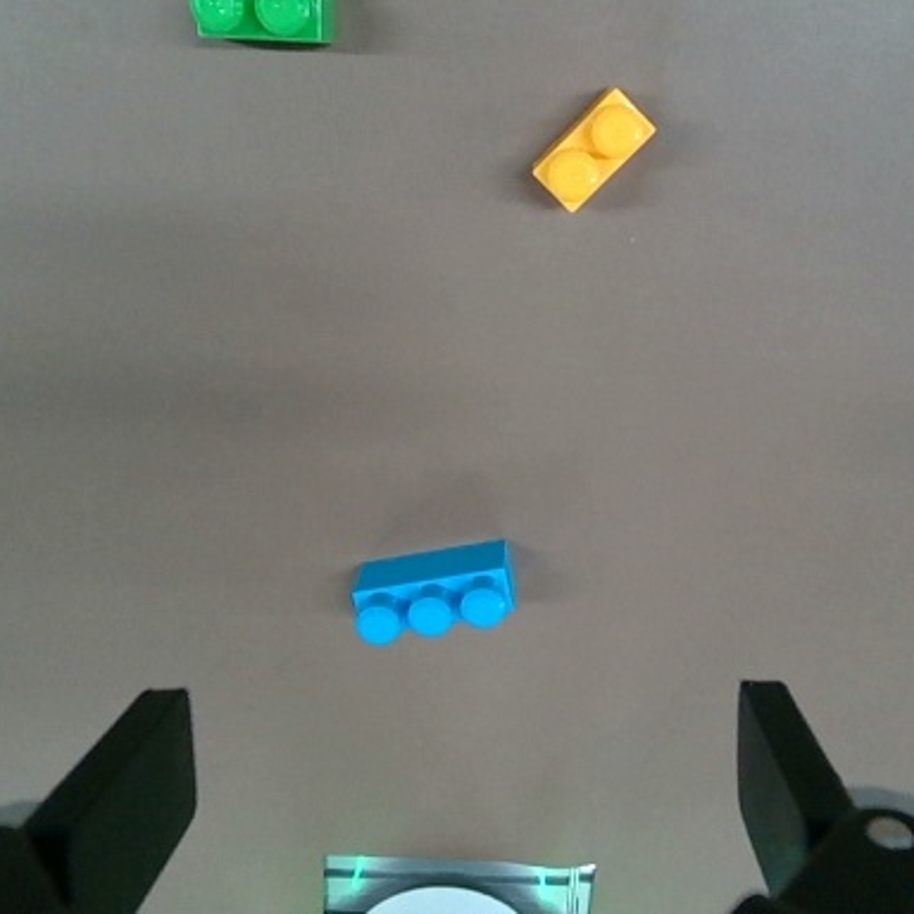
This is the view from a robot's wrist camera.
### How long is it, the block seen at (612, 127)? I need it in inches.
Roughly 2.4 in.

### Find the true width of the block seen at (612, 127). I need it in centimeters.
Probably around 3.3 cm.

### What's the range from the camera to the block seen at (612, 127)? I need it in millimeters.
I'd say 477 mm.

